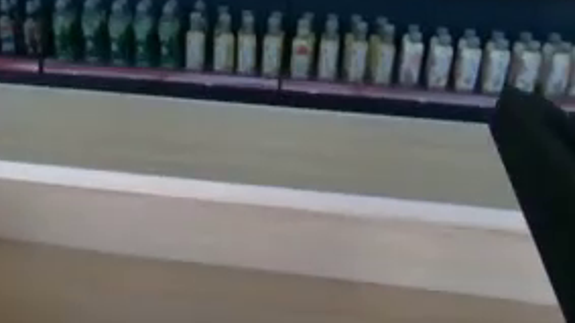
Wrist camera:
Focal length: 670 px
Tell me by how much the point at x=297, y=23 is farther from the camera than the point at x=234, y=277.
149.2 cm
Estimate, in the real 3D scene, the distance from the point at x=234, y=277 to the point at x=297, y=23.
159.2 cm
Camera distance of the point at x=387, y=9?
215.2 cm
